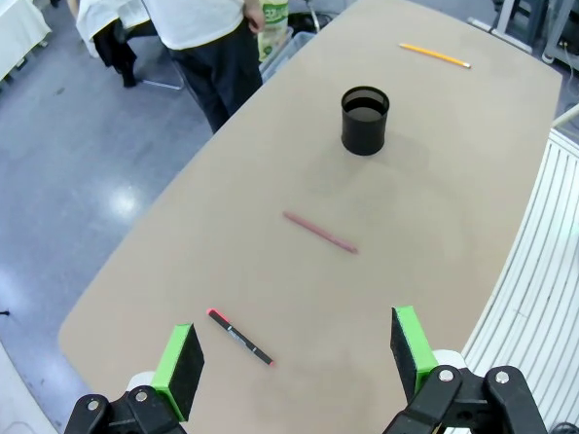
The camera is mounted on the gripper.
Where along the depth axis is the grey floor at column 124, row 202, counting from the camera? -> Close to 183 cm.
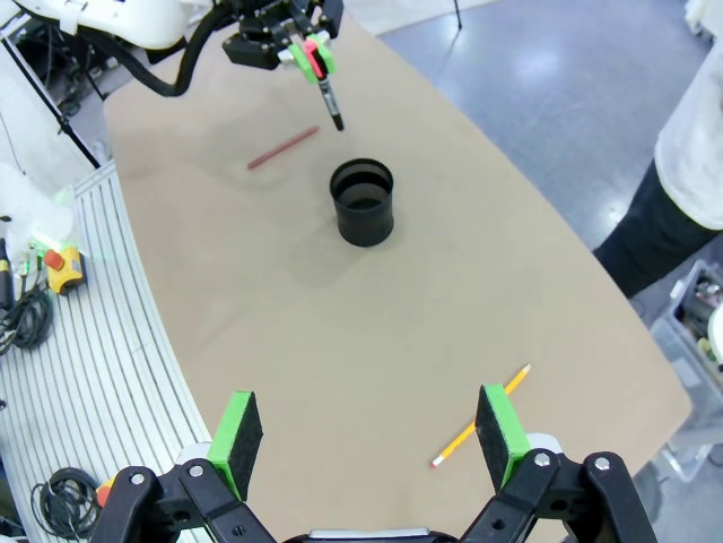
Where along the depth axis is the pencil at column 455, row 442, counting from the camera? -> Close to 47 cm.
